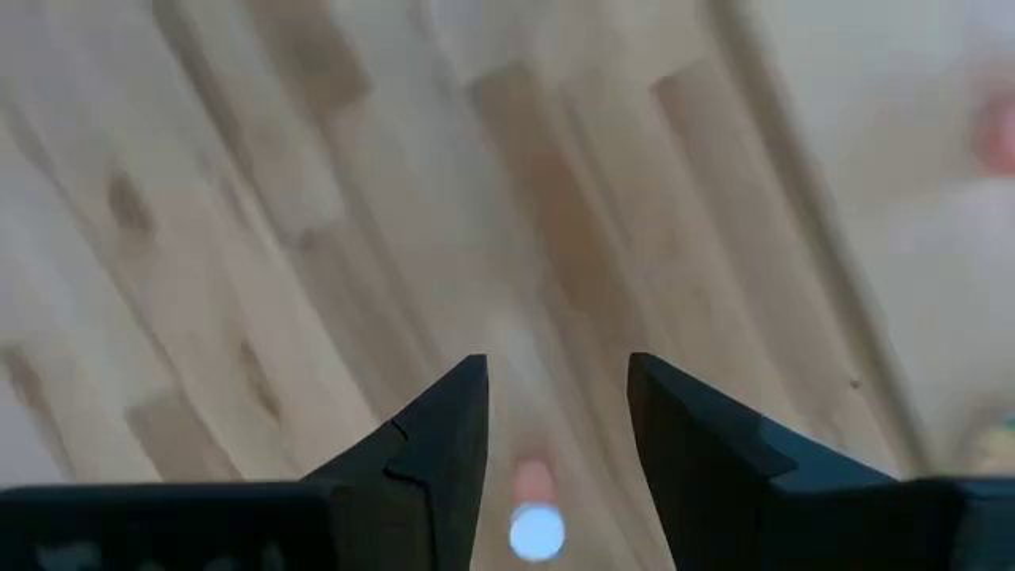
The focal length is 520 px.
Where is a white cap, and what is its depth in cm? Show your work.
Position in the image: (541, 544)
Opposite edges: (509, 532), (563, 532)
Apparent size = 563 − 509 = 54 px
Real size ≈ 2.7 cm
Distance from the camera = focal length × real size ÷ apparent size = 520 × 2.7 ÷ 54 = 26.0 cm
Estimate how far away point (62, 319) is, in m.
0.291
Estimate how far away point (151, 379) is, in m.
0.297
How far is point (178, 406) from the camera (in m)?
0.299
